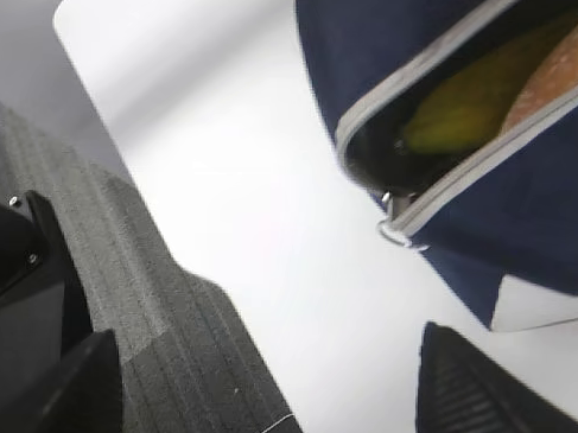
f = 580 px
Seen from the wrist camera, the bag near (544, 212) sits off the gripper axis vertically, at 0.003 metres up.
From the hand's current position, the bag near (544, 212) is to the right.
Projected onto the approach axis, the distance from the fingertips to the bag near (544, 212) comes to 0.081 metres.
